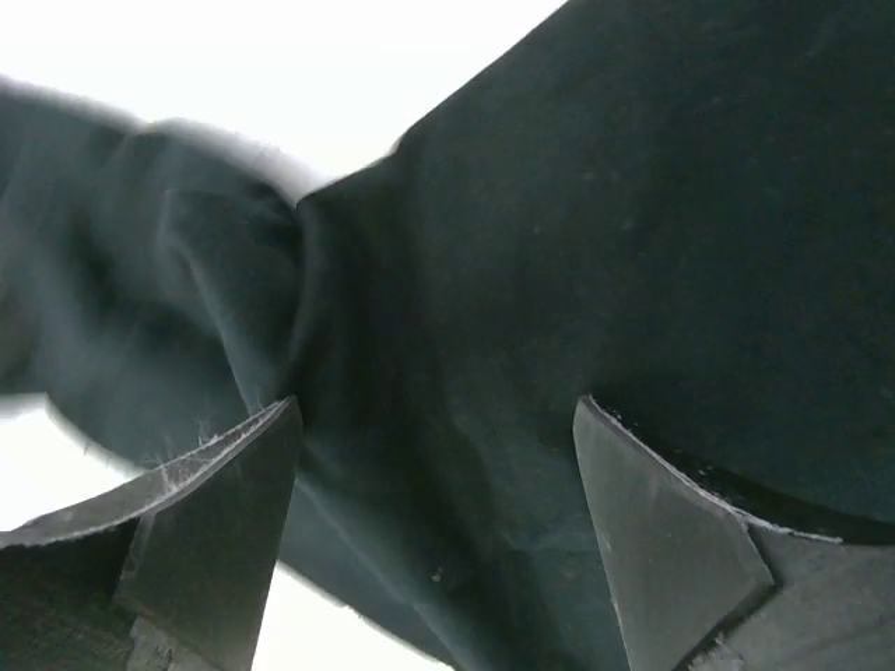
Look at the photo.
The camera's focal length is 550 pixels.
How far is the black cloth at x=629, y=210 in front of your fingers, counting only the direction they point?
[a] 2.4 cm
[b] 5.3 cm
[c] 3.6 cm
a
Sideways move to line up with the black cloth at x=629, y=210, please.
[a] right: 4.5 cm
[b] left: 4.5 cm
a
